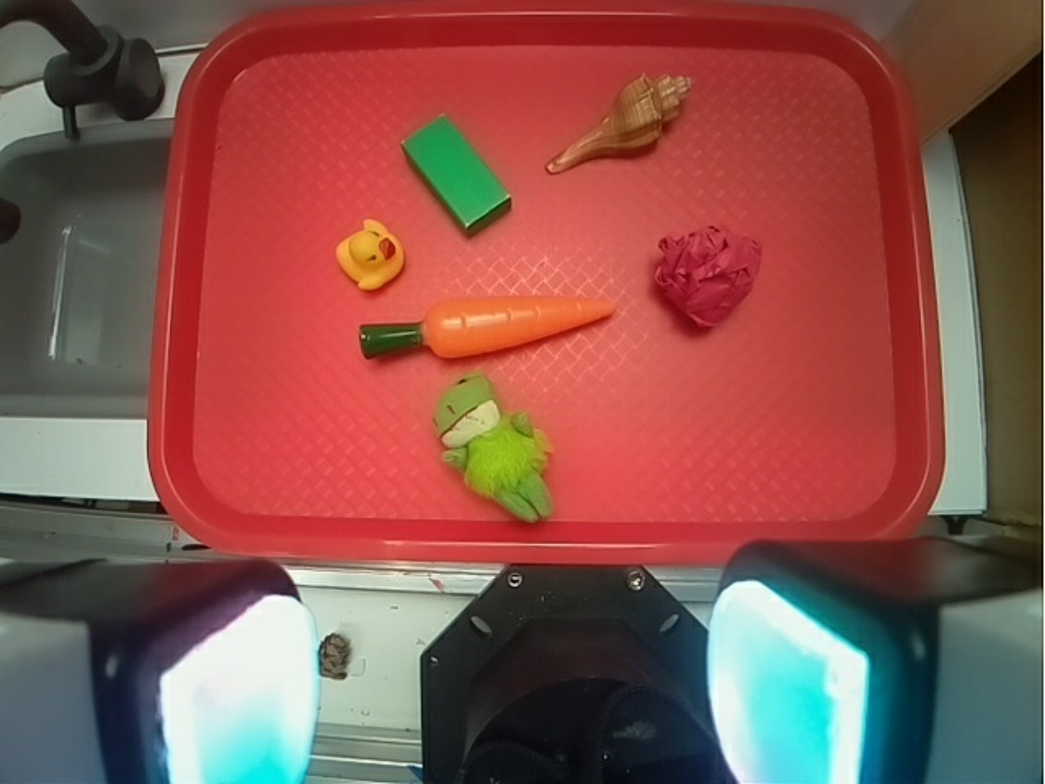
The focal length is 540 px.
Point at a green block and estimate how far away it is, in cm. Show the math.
Pixel: (456, 172)
Edges: (433, 192), (479, 156)
Apparent span = sqrt((479 - 433)**2 + (192 - 156)**2) = 58 px
True span ~ 3.2 cm
Depth = focal length * true span / apparent span = 540 * 3.2 / 58 = 29.8 cm
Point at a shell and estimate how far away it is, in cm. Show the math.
Pixel: (629, 121)
Edges: (607, 113), (643, 149)
Apparent span = sqrt((643 - 607)**2 + (149 - 113)**2) = 51 px
True span ~ 2.7 cm
Depth = focal length * true span / apparent span = 540 * 2.7 / 51 = 28.6 cm
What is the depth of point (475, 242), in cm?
29.5
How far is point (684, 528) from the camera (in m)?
0.274
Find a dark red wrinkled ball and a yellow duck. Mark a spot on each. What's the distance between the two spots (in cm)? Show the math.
Dark red wrinkled ball: pixel (709, 275), depth ~ 26.5 cm
Yellow duck: pixel (371, 255), depth ~ 28.4 cm
Difference in the image plane ~ 17.3 cm
Depth difference = 28.4 - 26.5 = 1.9 cm
Distance = sqrt(difference in the image plane**2 + depth difference**2) = sqrt(17.3**2 + 1.9**2) = 17.4 cm
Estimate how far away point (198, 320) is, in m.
0.297
